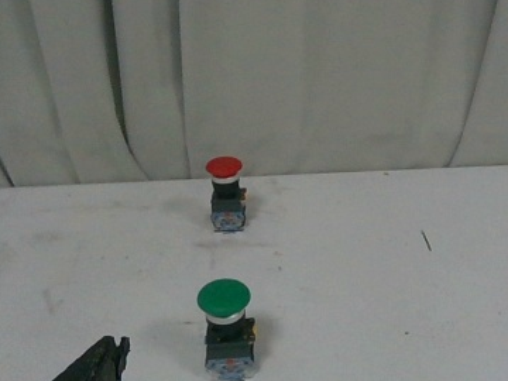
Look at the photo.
### What forward distance along the gripper's pointing direction separates the fingertips from the green button at column 226, row 325? Answer in mm. Format: JSON
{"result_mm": 237}

### quick check: the green button at column 226, row 325 left or right of the tool tip
Format: JSON
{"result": "left"}

